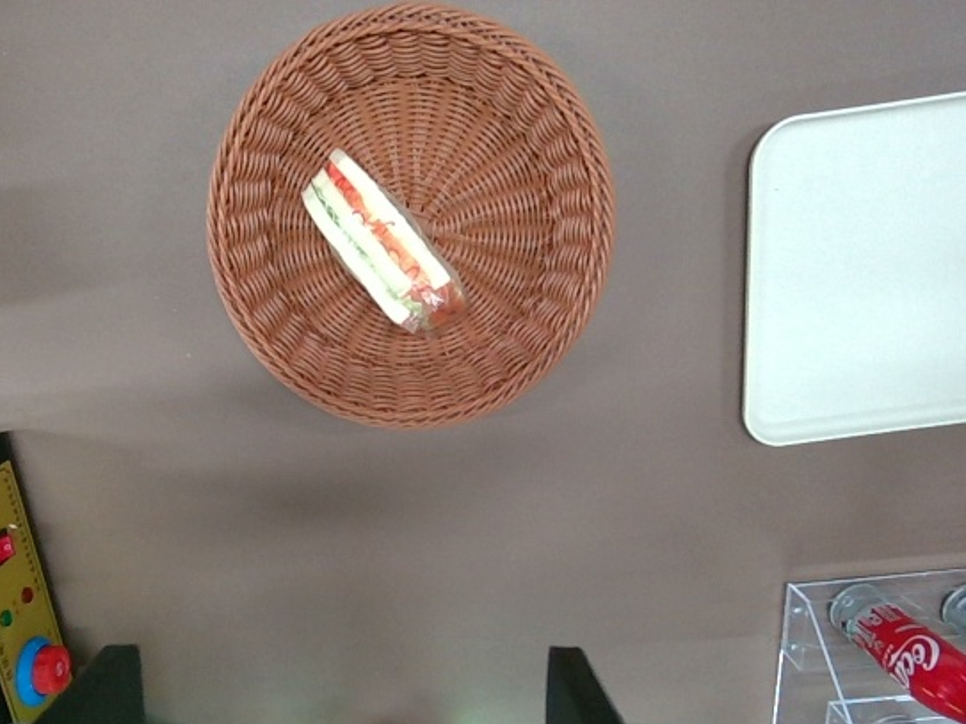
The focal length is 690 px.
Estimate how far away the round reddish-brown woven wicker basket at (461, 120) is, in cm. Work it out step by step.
Actual size ≈ 28.7 cm
Edges: (209, 215), (612, 215)
Apparent size = 612 - 209 = 403 px
Distance from the camera = focal length · actual size / apparent size = 690 · 28.7 / 403 = 49.1 cm
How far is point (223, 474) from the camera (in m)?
0.615
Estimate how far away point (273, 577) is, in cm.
65.0
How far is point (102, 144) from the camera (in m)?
0.525
